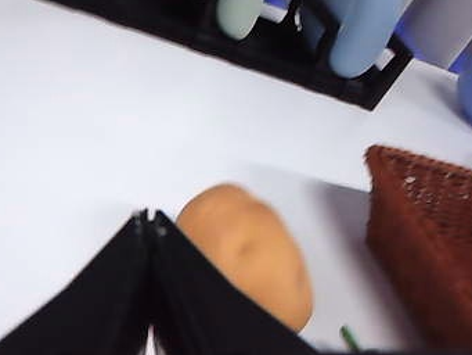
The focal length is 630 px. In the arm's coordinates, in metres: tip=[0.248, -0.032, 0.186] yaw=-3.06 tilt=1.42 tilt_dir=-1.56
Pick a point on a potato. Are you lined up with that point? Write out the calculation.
Potato: at (249, 250)
Going straight down, the gripper lands: below the picture
Error right in the picture: about 0.102 m
Error up in the picture: about 0.137 m
Picture right, in the arm's axes = (cos(yaw), sin(yaw)) = (cos(-3.06), sin(-3.06)) = (-0.997, -0.082)
Picture up, in the arm's axes = (-sin(yaw), cos(yaw)) = (0.082, -0.997)
Move = error right * picture right + error up * picture up = 0.102 * (-0.997, -0.082) + 0.137 * (0.082, -0.997) = (-0.090, -0.145) m
New position = tip + move = (0.248, -0.032) + (-0.090, -0.145) = (0.158, -0.177) m
Distance to move = sqrt((-0.090)^2 + (-0.145)^2) = 0.171 m
Lined up (within 0.02 m)? 0.171 >= 0.02, so no
